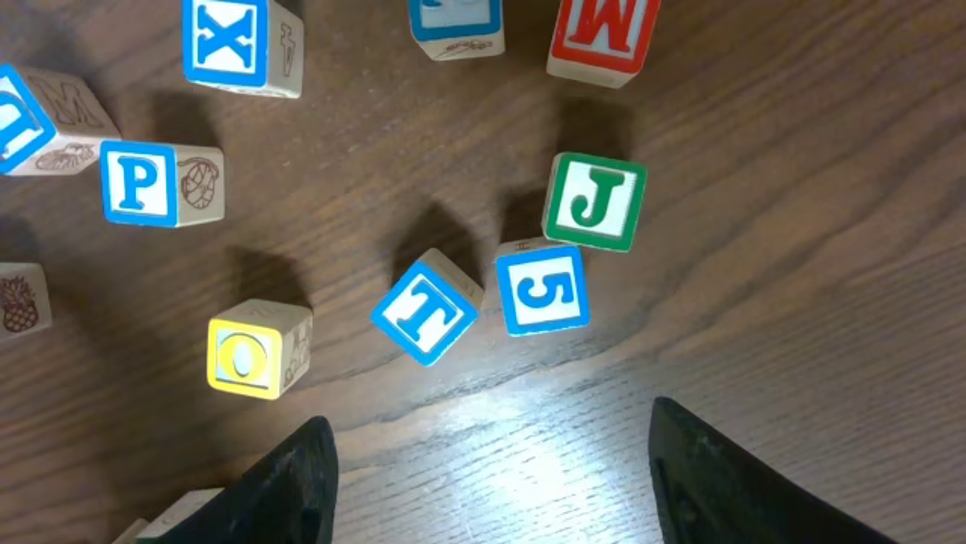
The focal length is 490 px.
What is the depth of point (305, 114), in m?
0.200
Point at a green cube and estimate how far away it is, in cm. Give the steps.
Position in the image: (595, 195)
Opposite edges: (549, 193), (639, 210)
Size in the image = sqrt((639 - 549)**2 + (210 - 193)**2) = 92 px
Real size ~ 3.1 cm
Distance = focal length * real size / size in the image = 490 * 3.1 / 92 = 16.5 cm
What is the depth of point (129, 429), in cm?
23.8
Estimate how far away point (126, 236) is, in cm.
21.8
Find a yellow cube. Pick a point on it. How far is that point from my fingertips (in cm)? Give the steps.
Where the fingertips would meet: pixel (477, 449), depth ~ 9.5 cm
Yellow cube: pixel (260, 334), depth ~ 18.8 cm
Forward = object depth - fingertip depth = 18.8 - 9.5 = 9.3 cm
Right of the fingertips ~ -8.3 cm
Down from the fingertips ~ -1.0 cm
Distance = sqrt(forward**2 + right**2 + down**2) = sqrt(9.3**2 + (-8.3)**2 + (-1.0)**2) = 12.5 cm
